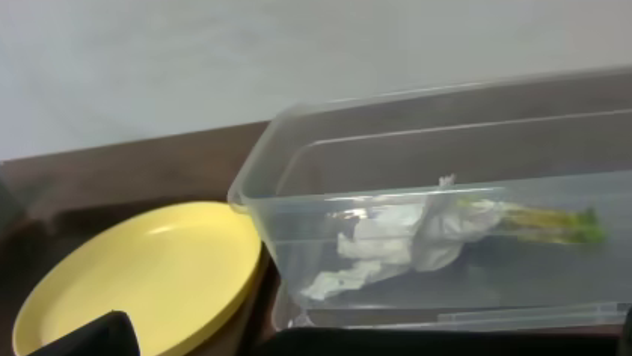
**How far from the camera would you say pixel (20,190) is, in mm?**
~660 mm.

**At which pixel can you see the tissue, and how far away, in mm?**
(395,240), 286 mm

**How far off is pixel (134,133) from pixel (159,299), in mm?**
~374 mm.

